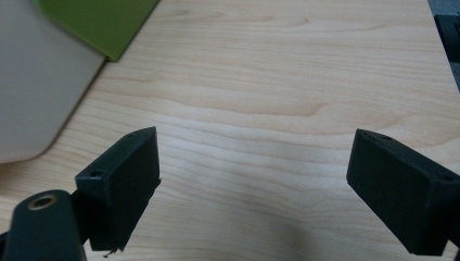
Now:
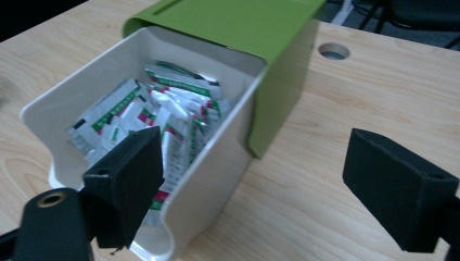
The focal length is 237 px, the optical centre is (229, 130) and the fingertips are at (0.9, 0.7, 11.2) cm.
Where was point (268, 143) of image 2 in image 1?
[127, 43]
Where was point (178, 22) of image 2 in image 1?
out of view
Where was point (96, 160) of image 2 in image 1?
out of view
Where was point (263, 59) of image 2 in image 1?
out of view
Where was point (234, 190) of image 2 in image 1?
[83, 101]
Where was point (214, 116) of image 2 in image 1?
out of view
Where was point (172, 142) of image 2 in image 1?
out of view
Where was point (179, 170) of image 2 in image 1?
out of view
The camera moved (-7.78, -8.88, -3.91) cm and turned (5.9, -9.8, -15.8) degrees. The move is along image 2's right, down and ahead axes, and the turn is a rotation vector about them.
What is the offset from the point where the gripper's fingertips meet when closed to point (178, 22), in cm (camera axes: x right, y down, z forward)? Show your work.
Same point in image 1: out of view, so can't triangulate
Estimated depth ~ 19.8 cm
Right of the camera = (x - centre x) * depth / focal length = (178 - 229) * 19.8 / 237 = -4.3 cm
Down from the camera = (y - centre y) * depth / focal length = (22 - 130) * 19.8 / 237 = -9.0 cm
From the fingertips = (right, down, depth) - fingertips = (-4.3, -9.0, 19.8) - (0.9, 0.7, 11.2) = (-5.2, -9.7, 8.6) cm
If I closed now, would that point be between the fingertips? no
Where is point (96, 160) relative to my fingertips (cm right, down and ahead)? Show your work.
Same point in image 1: out of view, so can't triangulate
Estimated depth ~ 18.3 cm
Right of the camera ~ -10.4 cm
Down from the camera ~ 2.4 cm
From the fingertips = (right, down, depth) - fingertips = (-10.4, 2.4, 18.3) - (0.9, 0.7, 11.2) = (-11.3, 1.7, 7.1) cm
If I closed now, would that point be between the fingertips? no
